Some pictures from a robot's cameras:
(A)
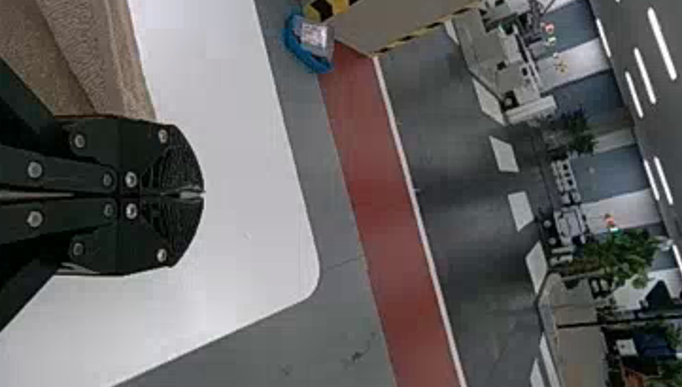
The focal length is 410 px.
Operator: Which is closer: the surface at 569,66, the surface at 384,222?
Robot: the surface at 384,222
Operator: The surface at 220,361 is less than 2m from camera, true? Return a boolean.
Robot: true
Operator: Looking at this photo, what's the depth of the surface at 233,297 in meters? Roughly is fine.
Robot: ~0.3m
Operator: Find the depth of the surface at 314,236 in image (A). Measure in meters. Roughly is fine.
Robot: ~1.9m
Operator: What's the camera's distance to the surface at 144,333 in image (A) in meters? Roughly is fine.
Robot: ~0.3m
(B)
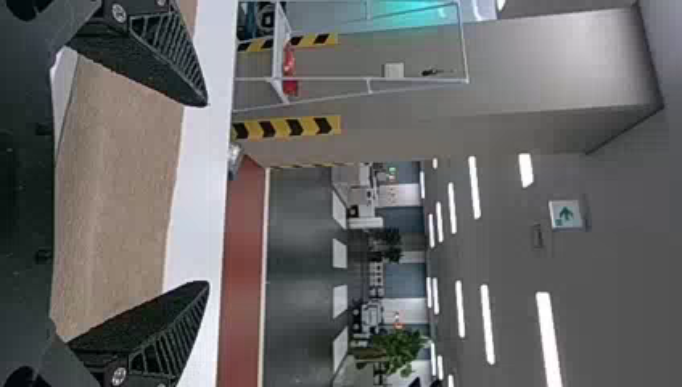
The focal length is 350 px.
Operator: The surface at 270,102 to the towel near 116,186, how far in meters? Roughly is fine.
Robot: ~2.0m
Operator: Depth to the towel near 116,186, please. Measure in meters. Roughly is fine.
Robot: ~0.4m
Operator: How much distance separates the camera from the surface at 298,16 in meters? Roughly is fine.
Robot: ~2.4m
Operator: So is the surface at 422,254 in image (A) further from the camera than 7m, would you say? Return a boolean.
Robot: false
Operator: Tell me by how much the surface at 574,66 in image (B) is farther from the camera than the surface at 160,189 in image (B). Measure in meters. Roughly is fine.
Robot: ~1.7m
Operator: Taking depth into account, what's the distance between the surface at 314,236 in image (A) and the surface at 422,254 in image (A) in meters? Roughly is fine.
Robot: ~1.2m
